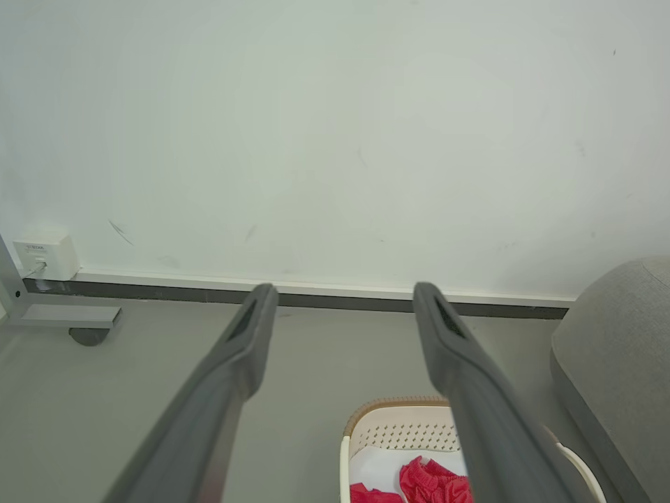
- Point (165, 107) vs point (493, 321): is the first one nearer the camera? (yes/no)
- Yes
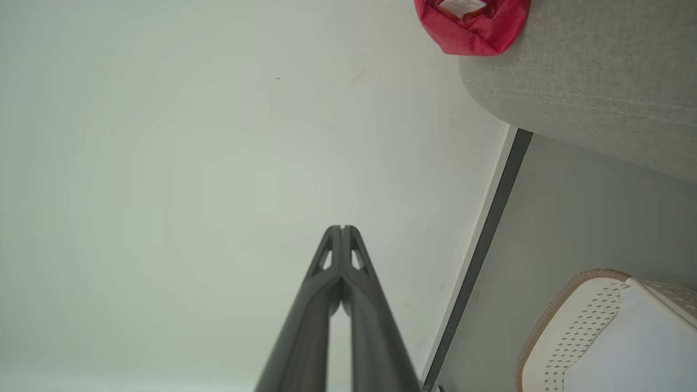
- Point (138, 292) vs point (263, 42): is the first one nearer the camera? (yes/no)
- No
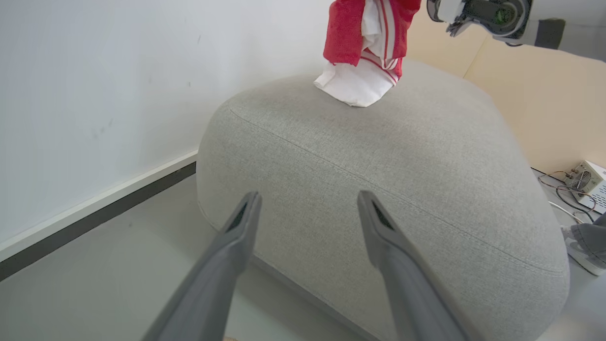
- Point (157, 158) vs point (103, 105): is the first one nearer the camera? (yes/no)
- No
